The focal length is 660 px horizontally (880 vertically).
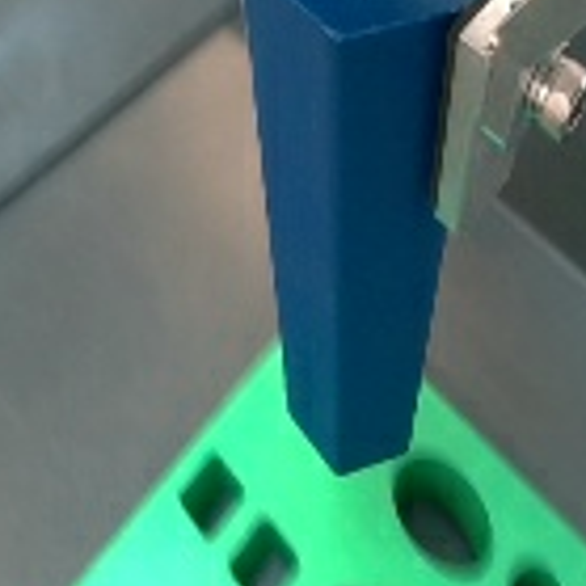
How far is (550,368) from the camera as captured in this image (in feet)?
1.359

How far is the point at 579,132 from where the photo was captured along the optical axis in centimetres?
39.3

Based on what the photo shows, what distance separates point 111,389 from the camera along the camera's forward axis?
43.7cm

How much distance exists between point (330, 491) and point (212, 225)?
197 mm

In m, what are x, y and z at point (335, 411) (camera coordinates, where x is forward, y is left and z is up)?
(0.201, -0.013, -0.027)

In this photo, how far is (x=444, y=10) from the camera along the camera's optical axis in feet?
0.368

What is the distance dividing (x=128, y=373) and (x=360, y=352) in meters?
0.289

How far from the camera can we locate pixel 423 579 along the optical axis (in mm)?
322

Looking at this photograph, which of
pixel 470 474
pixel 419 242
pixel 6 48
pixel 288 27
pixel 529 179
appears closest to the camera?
pixel 288 27

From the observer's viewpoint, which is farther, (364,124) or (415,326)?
(415,326)

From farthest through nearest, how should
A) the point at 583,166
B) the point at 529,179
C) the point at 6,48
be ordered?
the point at 6,48, the point at 529,179, the point at 583,166

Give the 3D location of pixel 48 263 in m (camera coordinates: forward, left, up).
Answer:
(0.483, 0.175, 0.017)

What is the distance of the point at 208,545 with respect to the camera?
0.339 metres

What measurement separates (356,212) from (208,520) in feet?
0.892

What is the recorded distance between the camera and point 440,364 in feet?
1.387

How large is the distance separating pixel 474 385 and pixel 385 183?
0.298m

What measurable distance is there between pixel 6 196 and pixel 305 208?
1.391ft

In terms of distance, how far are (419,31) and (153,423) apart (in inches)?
13.53

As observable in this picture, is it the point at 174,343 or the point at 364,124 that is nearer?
the point at 364,124

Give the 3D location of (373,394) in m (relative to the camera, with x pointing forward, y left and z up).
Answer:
(0.201, -0.025, -0.023)

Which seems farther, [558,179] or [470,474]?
[558,179]

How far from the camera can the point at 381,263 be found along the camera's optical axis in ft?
0.519

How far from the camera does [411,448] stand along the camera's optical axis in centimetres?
34.9
